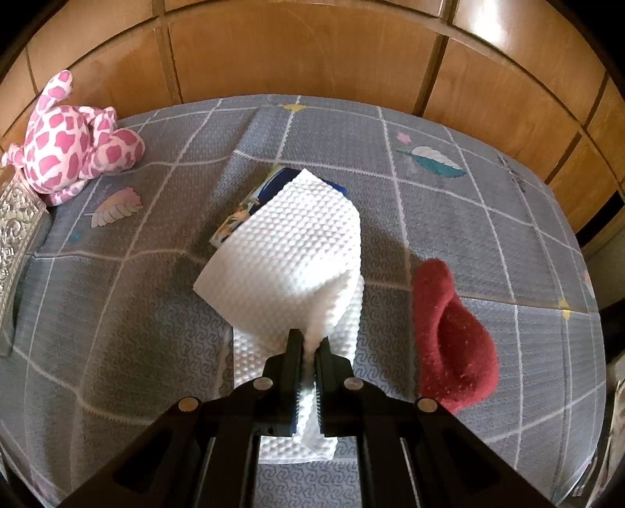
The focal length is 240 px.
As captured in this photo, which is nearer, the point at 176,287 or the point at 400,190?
the point at 176,287

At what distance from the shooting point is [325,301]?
4.56 inches

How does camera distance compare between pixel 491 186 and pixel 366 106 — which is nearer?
pixel 491 186

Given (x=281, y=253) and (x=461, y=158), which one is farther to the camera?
(x=461, y=158)

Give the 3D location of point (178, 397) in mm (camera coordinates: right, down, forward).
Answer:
(-71, 68, 106)

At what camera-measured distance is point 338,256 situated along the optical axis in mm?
122

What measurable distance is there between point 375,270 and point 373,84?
29.7 centimetres

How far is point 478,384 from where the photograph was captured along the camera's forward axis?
85 mm

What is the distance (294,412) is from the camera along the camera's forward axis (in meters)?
0.068

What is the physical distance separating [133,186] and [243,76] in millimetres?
230

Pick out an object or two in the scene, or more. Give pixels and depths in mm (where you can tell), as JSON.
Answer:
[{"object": "dark red sock", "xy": [449, 336], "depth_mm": 102}, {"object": "grey bedspread", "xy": [117, 313], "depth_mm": 122}, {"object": "blue printed packet", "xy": [250, 207], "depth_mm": 143}, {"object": "silver embossed box", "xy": [16, 231]}, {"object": "white embossed cloth", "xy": [289, 254], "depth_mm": 122}, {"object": "pink-spotted plush toy", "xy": [70, 145]}]

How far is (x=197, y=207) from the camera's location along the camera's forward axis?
0.165 m

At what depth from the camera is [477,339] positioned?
0.095 metres

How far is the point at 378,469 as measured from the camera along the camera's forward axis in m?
0.041

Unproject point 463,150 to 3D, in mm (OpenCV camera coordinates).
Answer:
(208, -163, 238)

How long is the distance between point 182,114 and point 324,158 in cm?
21.3

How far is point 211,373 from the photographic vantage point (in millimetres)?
114

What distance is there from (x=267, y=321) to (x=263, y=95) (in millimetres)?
299
